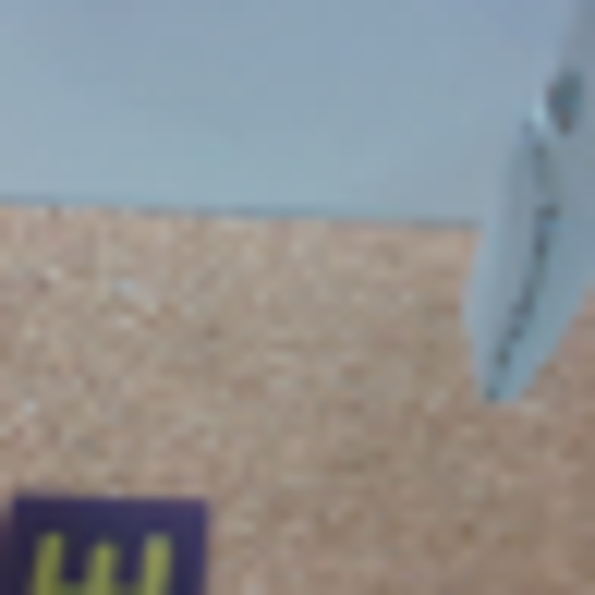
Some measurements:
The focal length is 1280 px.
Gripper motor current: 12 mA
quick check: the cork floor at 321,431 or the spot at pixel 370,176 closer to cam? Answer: the cork floor at 321,431
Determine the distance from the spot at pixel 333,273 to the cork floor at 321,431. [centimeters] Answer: 6.2 cm
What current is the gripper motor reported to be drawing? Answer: 12 mA
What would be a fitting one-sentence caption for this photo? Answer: A pale gripper finger hovers over a speckled brown surface with a dark purple square in the corner.
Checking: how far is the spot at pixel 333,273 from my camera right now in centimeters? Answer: 37.1 cm
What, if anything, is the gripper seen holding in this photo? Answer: Nothing visible
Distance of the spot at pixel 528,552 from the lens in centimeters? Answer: 30.2 cm
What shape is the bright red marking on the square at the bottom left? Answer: The marking is yellow-green, not red; it has upright prongs
